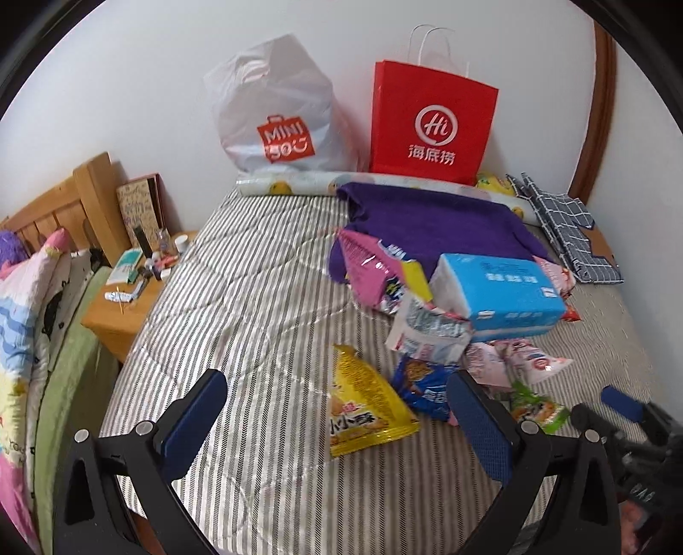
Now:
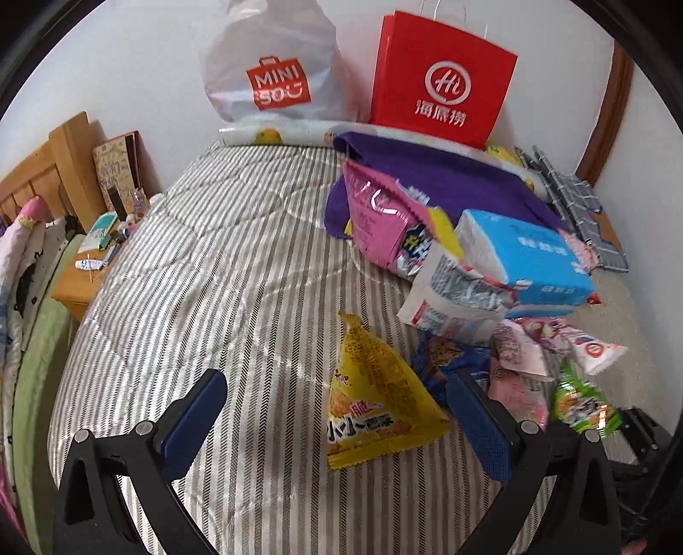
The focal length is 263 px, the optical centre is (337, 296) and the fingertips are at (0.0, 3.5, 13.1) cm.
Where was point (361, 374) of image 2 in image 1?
[349, 384]
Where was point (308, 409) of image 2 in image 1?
[316, 413]
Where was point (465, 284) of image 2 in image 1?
[433, 318]
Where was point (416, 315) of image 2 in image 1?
[398, 343]
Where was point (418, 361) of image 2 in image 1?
[398, 377]
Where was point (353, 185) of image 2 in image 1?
[346, 247]
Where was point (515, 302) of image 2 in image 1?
[472, 330]
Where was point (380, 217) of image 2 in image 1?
[366, 271]
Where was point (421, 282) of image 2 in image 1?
[399, 318]
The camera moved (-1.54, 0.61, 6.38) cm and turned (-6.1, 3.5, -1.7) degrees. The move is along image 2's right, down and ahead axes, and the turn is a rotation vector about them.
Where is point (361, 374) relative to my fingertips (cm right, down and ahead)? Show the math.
Same point in image 1: (349, 384)
Lens distortion: small
With the camera's turn undone = (349, 384) rotated by (6.1, -3.5, 1.7) degrees = (331, 354)
Shift in x = 331 - 361 = -30 px
Pixels from centre = 331 - 337 = -6 px
Depth = (focal length * move right - pixels from centre * move ahead) / shift = (263 * (-1.54) - (-6) * 6.38) / (-30) = (-405.02 - (-38.28)) / (-30) = -366.74 / (-30) = 12.2 cm
Right of the camera = (x - centre x) * depth / focal length = (361 - 337) * 12.2 / 263 = 1.1 cm
Down from the camera = (y - centre y) * depth / focal length = (374 - 296) * 12.2 / 263 = 3.6 cm
Offset = (right, down, depth) - fingertips = (1.1, 3.6, 12.2) - (0.0, 3.5, 13.1) = (1.1, 0.1, -0.9) cm
Between the fingers? yes
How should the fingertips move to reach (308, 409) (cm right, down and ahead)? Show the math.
Same point in image 1: (316, 413)
Lens distortion: too large to triangulate
Depth by eye ≈ 14.9 cm
Right of the camera ≈ -1.8 cm
Down from the camera ≈ 6.8 cm
Offset = (right, down, depth) - fingertips = (-1.8, 6.8, 14.9) - (0.0, 3.5, 13.1) = (-1.8, 3.3, 1.8) cm
Between the fingers? no
